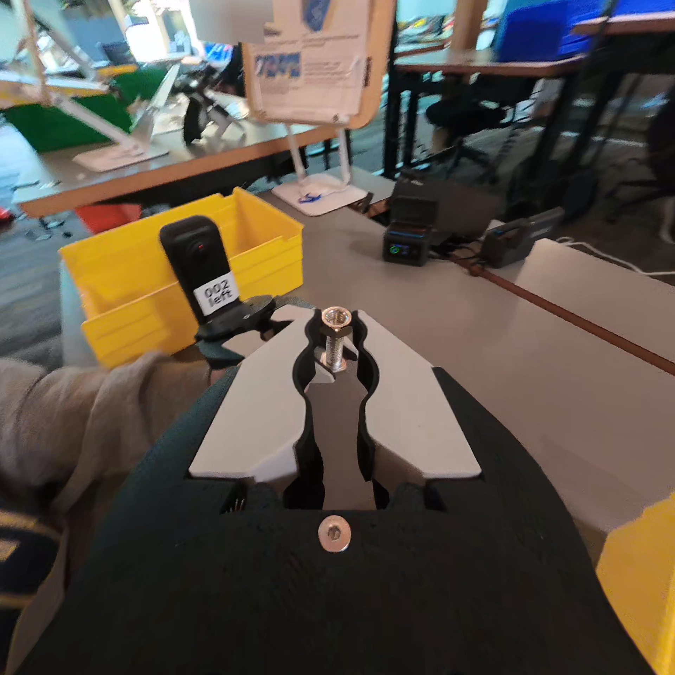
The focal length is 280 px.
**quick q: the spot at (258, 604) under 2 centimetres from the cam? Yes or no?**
no

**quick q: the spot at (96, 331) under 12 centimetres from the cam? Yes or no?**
no

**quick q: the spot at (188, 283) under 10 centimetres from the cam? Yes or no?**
no

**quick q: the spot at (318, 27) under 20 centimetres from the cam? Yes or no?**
no

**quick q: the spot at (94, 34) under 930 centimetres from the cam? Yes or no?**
yes

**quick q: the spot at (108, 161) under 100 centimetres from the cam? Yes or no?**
yes

